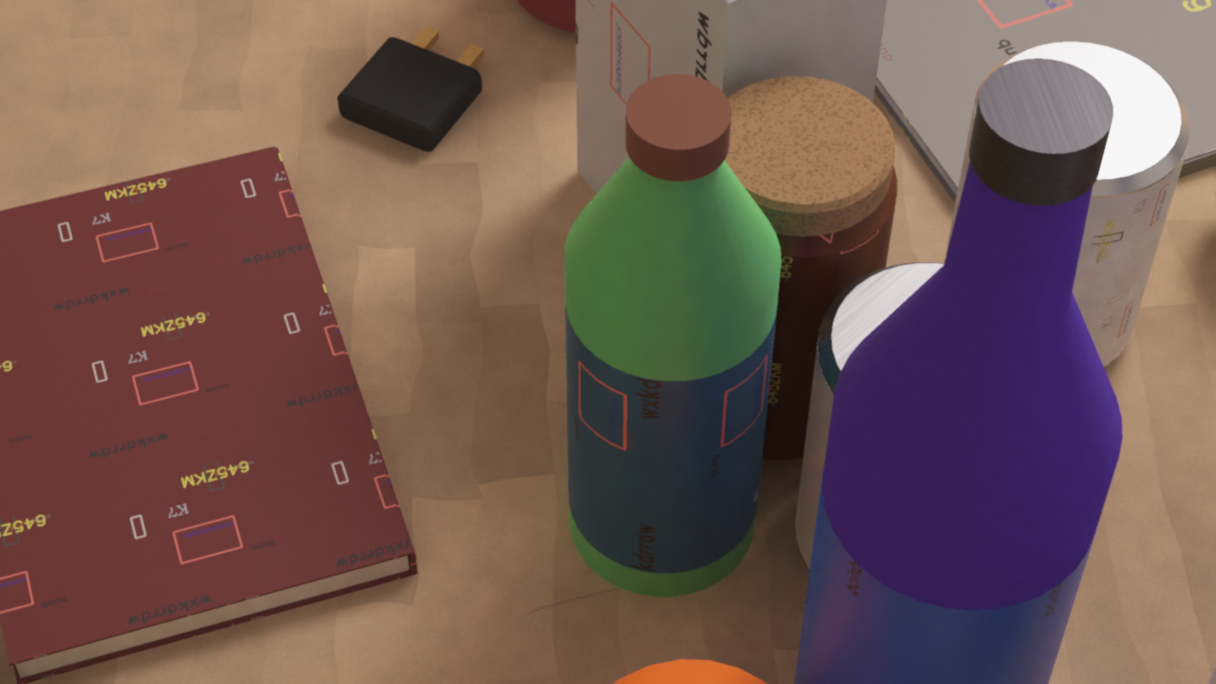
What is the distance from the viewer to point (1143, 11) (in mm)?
940

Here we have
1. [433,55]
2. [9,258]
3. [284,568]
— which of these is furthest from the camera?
[433,55]

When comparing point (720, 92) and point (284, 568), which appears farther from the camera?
point (284, 568)

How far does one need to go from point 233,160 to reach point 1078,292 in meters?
0.333

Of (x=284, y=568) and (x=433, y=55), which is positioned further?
(x=433, y=55)

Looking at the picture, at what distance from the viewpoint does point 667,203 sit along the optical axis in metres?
0.639

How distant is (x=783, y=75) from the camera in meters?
0.751

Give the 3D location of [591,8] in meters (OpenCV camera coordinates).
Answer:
(-0.006, -0.122, 0.811)

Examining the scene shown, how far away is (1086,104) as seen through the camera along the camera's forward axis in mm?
495

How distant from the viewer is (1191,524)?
0.787m

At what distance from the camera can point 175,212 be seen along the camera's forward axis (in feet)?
2.821

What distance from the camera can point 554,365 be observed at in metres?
0.831

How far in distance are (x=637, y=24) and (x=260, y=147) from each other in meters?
0.197

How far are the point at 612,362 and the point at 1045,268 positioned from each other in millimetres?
188

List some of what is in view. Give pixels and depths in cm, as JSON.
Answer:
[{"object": "plug", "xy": [412, 90], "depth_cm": 90.1}, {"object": "book", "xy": [177, 420], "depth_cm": 79.7}]

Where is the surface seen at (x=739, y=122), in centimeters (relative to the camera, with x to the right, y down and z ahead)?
(4.3, -7.1, 72.0)

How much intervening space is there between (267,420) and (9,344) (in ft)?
0.342

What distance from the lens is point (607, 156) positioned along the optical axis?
857 millimetres
